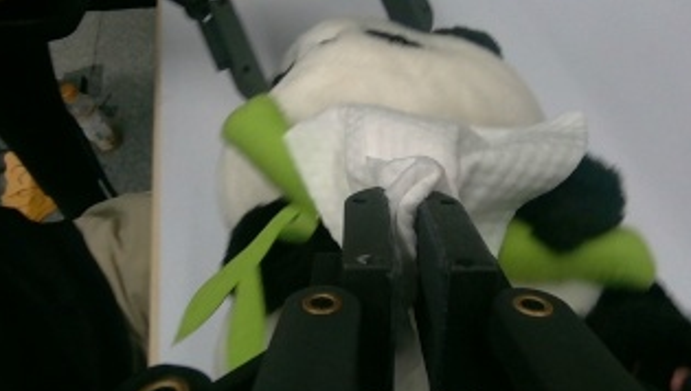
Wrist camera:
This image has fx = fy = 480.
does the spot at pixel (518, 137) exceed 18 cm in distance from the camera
No

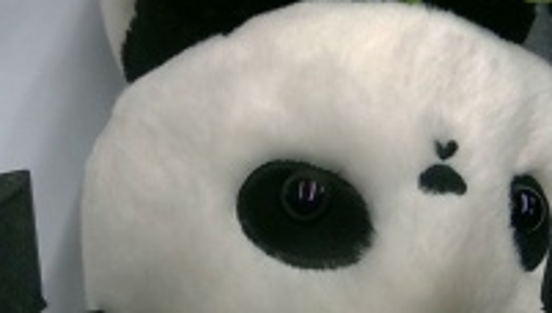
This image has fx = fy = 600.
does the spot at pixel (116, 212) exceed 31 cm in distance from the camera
No

